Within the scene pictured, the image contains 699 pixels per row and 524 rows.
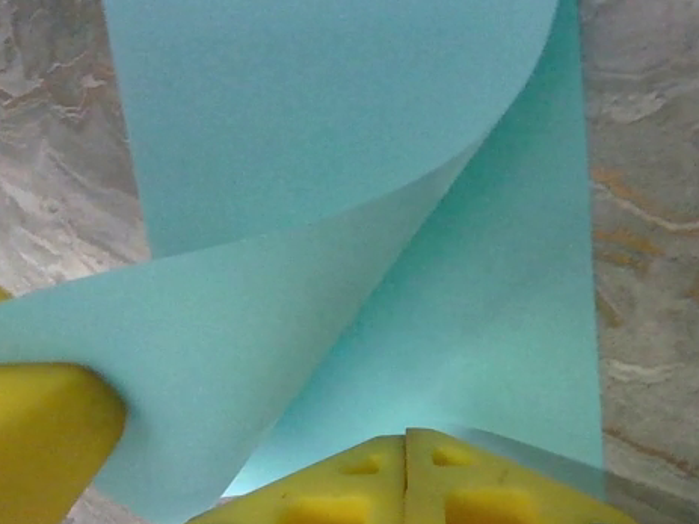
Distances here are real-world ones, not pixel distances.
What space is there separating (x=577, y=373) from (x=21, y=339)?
7.4 centimetres

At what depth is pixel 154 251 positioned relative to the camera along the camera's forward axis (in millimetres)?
156

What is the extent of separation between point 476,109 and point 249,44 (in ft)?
0.161

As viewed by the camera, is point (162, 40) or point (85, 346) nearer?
point (85, 346)

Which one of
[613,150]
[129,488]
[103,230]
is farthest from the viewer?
[103,230]

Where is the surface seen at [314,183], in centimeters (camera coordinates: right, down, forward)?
(-0.6, -1.4, 10.9)

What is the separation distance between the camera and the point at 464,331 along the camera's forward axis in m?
0.095

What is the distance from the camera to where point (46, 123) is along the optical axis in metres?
0.176

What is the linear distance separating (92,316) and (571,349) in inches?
2.54

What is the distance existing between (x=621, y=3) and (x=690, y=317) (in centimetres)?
4.0

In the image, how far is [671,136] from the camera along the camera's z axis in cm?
6.7

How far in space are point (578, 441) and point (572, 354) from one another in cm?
1.5

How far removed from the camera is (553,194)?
3.10 inches

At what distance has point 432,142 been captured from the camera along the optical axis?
0.292 ft

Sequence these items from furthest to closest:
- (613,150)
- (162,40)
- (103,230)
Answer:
1. (103,230)
2. (162,40)
3. (613,150)

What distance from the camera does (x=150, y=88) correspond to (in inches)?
5.35

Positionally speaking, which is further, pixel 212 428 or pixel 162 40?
pixel 162 40

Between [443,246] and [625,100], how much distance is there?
35 millimetres

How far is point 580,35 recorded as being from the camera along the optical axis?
0.070 meters

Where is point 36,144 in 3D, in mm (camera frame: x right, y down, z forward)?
(-94, -36, 184)

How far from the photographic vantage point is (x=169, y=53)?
127mm

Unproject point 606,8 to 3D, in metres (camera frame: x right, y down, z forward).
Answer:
(0.031, -0.031, 0.067)

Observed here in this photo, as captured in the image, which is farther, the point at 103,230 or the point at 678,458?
the point at 103,230
